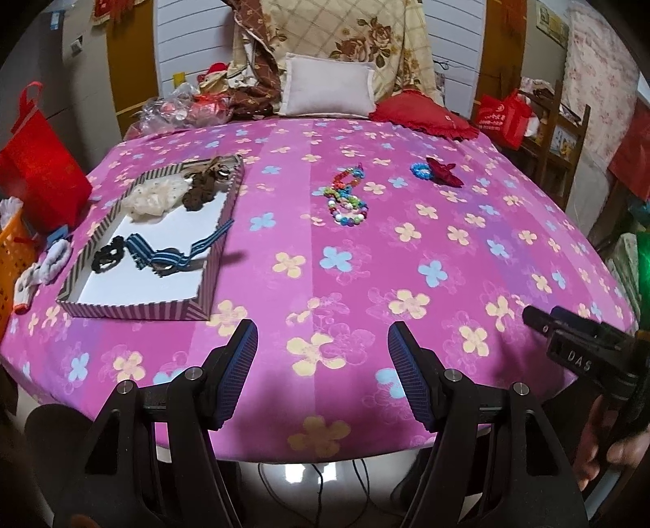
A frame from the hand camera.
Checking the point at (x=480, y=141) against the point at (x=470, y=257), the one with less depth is the point at (x=470, y=257).
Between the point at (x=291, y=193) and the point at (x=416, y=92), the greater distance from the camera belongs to the point at (x=416, y=92).
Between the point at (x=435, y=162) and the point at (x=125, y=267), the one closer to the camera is the point at (x=125, y=267).
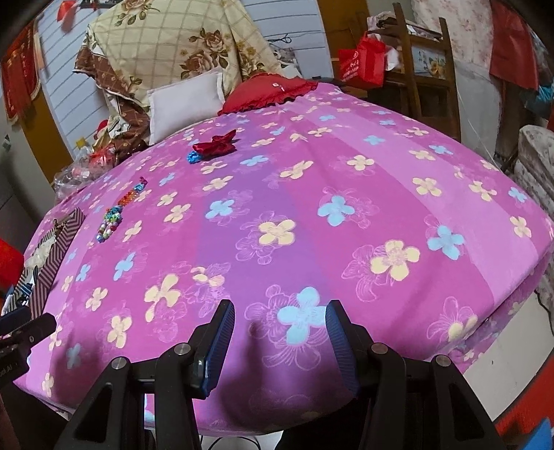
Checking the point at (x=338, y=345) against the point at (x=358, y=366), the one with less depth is the point at (x=358, y=366).
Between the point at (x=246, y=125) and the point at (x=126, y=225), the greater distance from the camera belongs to the point at (x=246, y=125).
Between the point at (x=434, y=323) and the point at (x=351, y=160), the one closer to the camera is the point at (x=434, y=323).
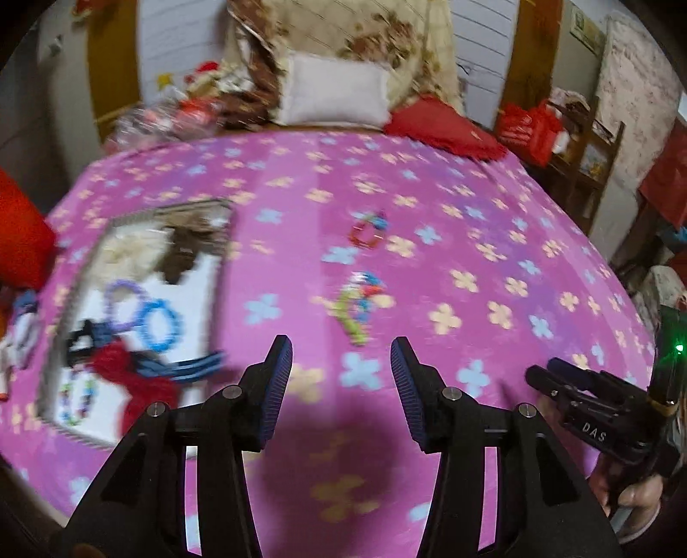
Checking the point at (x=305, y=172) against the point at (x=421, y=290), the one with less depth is the point at (x=421, y=290).
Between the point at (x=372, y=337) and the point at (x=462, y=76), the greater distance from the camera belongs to the point at (x=462, y=76).
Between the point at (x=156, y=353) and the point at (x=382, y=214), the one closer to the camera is the point at (x=156, y=353).
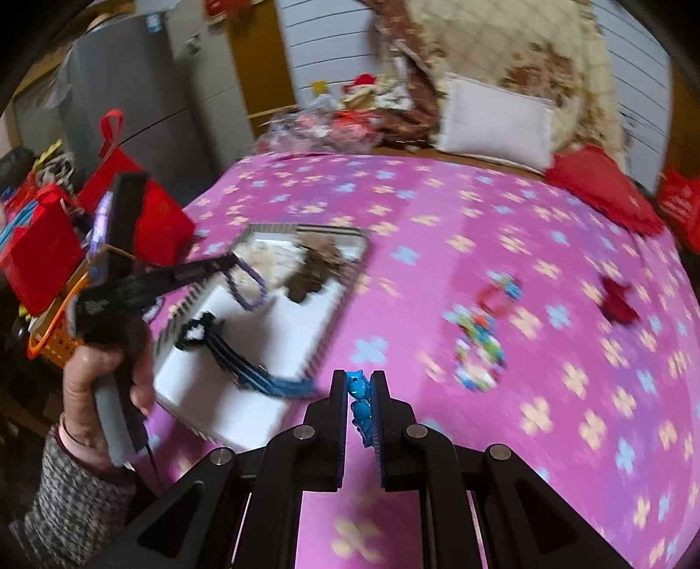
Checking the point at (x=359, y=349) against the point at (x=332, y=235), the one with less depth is the point at (x=359, y=349).
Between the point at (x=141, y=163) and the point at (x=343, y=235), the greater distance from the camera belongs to the point at (x=141, y=163).
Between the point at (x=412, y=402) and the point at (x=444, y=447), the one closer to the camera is the point at (x=444, y=447).
